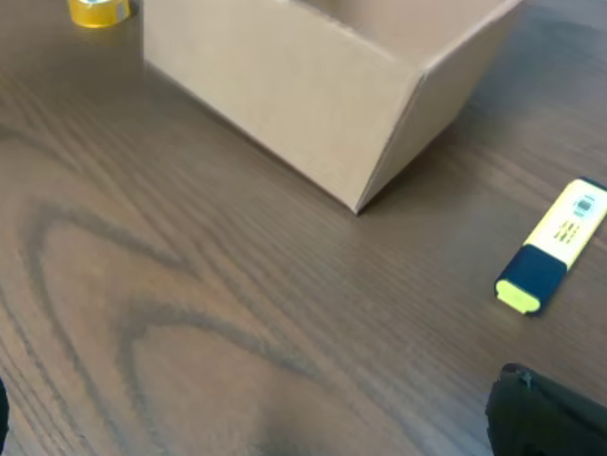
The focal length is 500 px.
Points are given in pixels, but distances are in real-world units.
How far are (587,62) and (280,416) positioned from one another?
16.25 inches

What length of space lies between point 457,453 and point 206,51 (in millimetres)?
251

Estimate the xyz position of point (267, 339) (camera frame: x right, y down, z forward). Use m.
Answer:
(-0.018, 0.055, 0.247)

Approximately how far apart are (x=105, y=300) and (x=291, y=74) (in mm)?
154

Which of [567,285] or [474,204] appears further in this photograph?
[474,204]

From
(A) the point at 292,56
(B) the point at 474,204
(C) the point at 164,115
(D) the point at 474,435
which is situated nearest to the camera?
(D) the point at 474,435

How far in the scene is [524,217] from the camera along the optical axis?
323 mm

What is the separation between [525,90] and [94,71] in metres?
0.346

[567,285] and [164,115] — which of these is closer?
[567,285]

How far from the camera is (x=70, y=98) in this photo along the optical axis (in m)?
0.362

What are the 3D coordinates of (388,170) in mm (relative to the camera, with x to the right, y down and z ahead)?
(47, -33, 295)

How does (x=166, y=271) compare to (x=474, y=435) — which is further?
(x=166, y=271)

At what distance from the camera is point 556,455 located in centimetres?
7.9

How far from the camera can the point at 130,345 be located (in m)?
0.235

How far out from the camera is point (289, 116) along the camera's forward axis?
0.947 feet

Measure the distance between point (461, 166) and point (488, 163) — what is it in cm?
2.0

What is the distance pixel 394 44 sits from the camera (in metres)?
0.365

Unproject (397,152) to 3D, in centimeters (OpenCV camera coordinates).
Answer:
(5.0, -4.2, 28.3)

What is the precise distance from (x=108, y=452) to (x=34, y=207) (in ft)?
0.519

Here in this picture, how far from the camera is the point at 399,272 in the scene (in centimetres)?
28.3

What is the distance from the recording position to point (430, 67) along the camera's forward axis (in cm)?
22.9

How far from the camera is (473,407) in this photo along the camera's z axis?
23.6 centimetres

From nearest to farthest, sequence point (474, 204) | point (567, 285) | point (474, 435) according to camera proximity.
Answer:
point (474, 435) → point (567, 285) → point (474, 204)
